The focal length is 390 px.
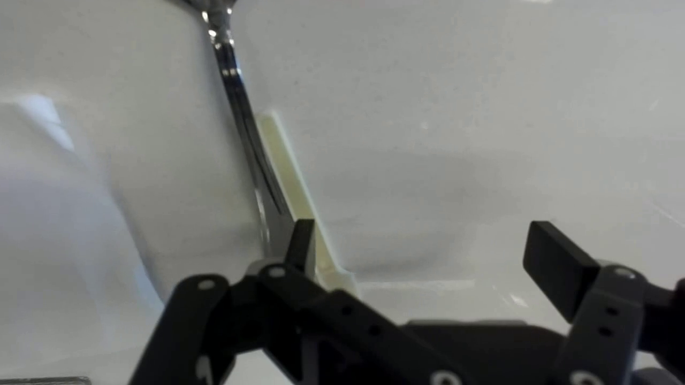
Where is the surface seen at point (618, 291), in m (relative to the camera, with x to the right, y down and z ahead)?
(0.073, 0.026, 0.105)

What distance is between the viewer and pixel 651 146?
183 mm

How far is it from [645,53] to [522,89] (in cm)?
5.1

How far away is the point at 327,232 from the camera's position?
180mm

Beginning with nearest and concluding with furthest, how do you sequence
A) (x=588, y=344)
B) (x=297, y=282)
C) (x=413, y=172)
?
1. (x=588, y=344)
2. (x=297, y=282)
3. (x=413, y=172)

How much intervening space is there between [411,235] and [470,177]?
0.126 feet

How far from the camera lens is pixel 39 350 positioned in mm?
186

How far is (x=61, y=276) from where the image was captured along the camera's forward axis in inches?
6.52

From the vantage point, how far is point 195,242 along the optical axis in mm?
172

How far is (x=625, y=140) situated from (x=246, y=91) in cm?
16.7

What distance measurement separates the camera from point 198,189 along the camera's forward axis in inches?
6.25

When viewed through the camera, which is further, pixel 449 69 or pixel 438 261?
pixel 438 261

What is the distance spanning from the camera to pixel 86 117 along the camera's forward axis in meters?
0.137

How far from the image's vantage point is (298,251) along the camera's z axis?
0.129 meters

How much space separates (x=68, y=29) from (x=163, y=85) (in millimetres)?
30

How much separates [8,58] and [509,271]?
0.757 feet

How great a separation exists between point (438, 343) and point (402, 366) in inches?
0.79

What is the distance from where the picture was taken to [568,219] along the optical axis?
20.0 centimetres

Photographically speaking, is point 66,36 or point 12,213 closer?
point 66,36

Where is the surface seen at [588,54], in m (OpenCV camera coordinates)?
(0.095, -0.055, 0.154)

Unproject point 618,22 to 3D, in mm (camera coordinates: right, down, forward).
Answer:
(104, -65, 150)

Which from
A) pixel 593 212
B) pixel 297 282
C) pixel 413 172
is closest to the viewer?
pixel 297 282

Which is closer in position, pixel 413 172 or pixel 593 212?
pixel 413 172
